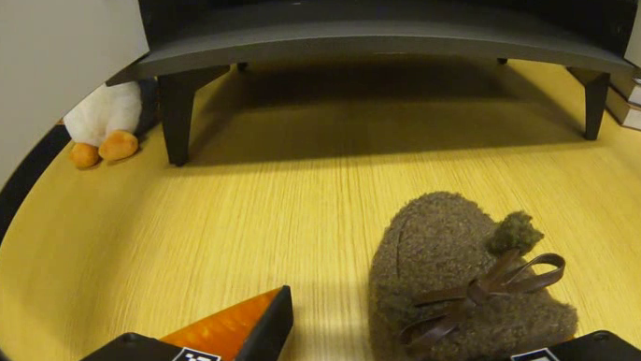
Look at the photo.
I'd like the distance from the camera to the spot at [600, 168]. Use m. 0.199
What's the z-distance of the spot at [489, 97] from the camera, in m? 0.307
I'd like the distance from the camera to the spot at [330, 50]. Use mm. 163
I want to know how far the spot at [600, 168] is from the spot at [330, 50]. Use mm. 285
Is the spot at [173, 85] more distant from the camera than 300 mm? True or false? False.
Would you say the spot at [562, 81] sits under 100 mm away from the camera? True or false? False.
